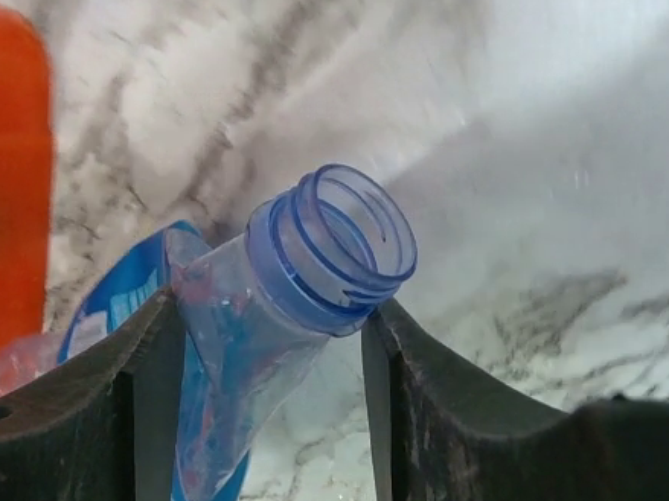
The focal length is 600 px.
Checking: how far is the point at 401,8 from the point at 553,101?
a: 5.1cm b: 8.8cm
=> a
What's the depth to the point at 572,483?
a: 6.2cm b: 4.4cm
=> b
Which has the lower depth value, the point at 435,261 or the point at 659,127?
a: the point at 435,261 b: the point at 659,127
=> b
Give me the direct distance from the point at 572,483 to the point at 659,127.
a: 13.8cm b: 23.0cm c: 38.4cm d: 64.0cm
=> a
